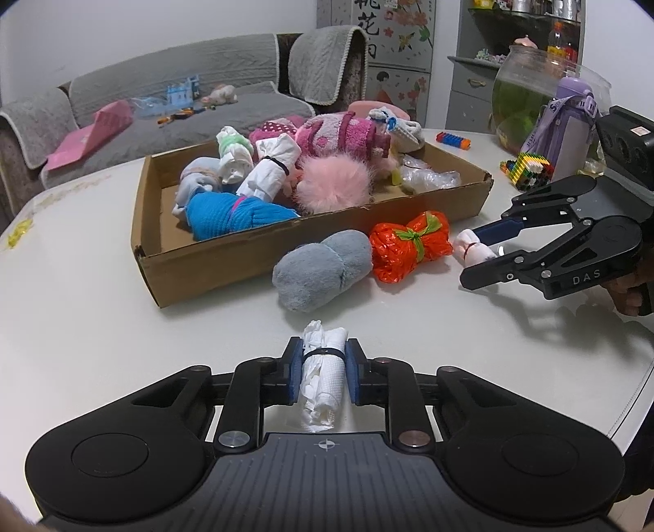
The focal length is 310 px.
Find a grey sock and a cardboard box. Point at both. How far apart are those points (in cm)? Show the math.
Grey sock: pixel (310, 276), depth ≈ 17.3 cm
Cardboard box: pixel (180, 268), depth ≈ 17.3 cm
Difference in the image plane ≈ 8.1 cm
Depth difference = 17.3 - 17.3 = 0.0 cm
Total distance = √(difference in the image plane² + depth difference²) = √(8.1² + 0.0²) = 8.1 cm
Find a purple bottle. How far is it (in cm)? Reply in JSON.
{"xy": [562, 135], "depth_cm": 32.5}
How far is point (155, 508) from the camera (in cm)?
3.7
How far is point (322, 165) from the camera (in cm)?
23.0
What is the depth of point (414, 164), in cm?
30.6
